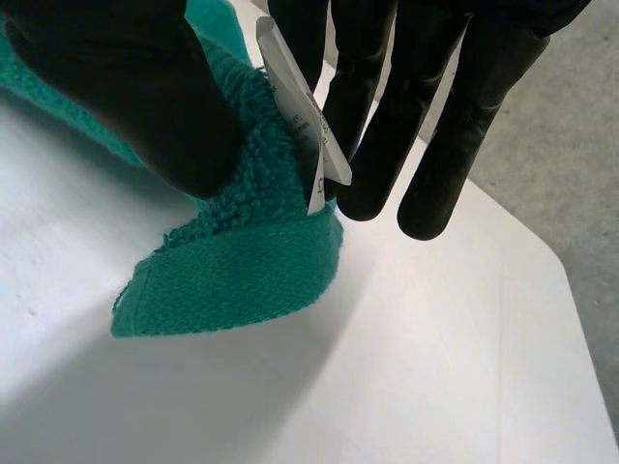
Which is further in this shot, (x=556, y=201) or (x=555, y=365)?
(x=556, y=201)

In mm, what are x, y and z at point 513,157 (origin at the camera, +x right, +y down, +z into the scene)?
(324, -112, 592)

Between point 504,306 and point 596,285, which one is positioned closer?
point 504,306

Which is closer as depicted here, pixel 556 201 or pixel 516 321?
pixel 516 321

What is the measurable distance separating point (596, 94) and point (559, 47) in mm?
82

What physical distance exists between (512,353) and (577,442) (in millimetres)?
74

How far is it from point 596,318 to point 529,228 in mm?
192

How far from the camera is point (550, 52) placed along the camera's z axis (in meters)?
0.52

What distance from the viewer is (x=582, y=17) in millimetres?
496

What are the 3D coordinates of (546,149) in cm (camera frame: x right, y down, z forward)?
(36.3, -12.0, 56.9)

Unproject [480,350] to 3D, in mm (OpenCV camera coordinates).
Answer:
(136, 95, 296)

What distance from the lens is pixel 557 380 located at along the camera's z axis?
1.095ft

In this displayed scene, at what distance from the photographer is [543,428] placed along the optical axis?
0.904 feet

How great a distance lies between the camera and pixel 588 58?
1.668ft

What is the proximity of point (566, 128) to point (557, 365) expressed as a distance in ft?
1.20

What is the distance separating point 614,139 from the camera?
531mm

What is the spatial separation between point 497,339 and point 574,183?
38.5 cm

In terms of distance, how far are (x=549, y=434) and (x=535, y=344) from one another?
0.316 ft

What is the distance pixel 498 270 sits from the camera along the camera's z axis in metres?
0.42

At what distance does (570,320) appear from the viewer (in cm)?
44.4

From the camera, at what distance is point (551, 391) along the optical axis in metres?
0.32
